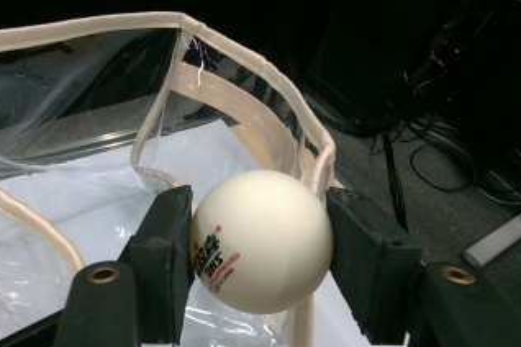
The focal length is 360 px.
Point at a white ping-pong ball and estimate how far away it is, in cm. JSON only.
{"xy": [261, 229], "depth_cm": 7.7}
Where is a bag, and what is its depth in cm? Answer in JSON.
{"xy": [56, 118], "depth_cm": 26.0}
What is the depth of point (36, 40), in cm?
20.6
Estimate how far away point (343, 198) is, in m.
0.09
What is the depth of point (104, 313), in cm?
5.6
